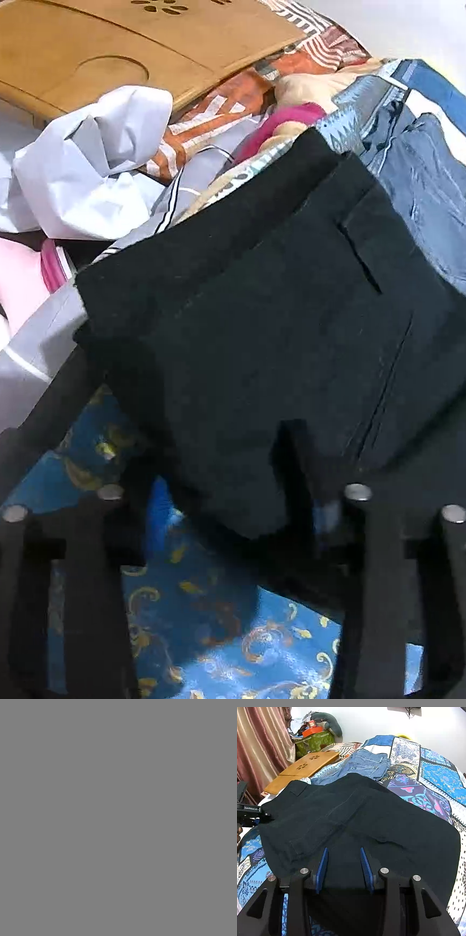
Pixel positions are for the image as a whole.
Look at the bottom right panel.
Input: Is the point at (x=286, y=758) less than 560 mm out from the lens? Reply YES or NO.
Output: NO.
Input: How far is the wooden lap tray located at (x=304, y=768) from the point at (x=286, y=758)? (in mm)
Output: 1071 mm.
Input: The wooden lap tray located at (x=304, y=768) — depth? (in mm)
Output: 592 mm.
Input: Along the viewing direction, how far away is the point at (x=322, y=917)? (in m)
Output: 0.08 m.
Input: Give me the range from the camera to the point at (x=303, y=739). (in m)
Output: 1.08 m.
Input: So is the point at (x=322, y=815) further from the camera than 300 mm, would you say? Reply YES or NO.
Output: NO.
